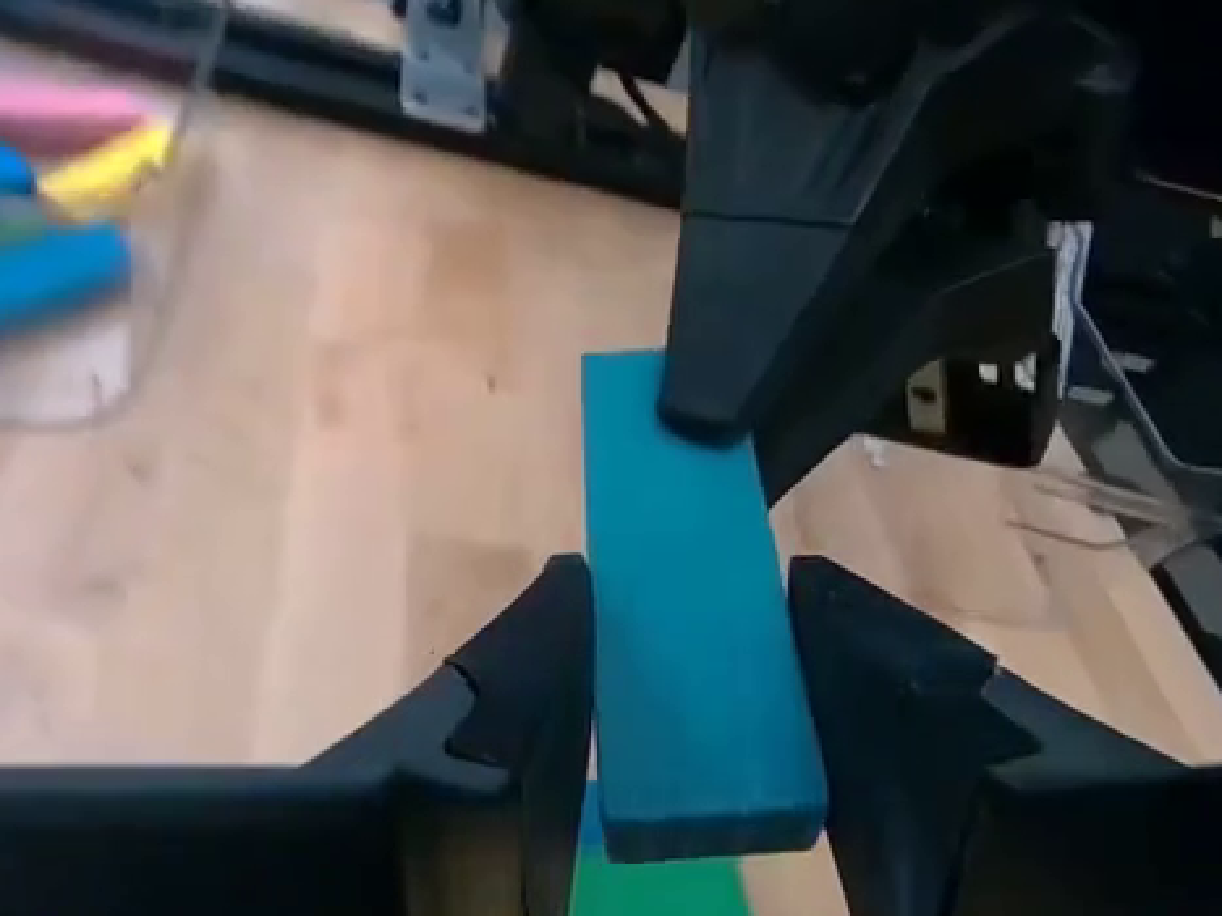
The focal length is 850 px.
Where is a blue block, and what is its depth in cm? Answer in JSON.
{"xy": [710, 760], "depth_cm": 9.1}
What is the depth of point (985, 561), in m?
0.445
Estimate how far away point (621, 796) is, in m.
0.090
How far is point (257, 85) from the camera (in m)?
0.472
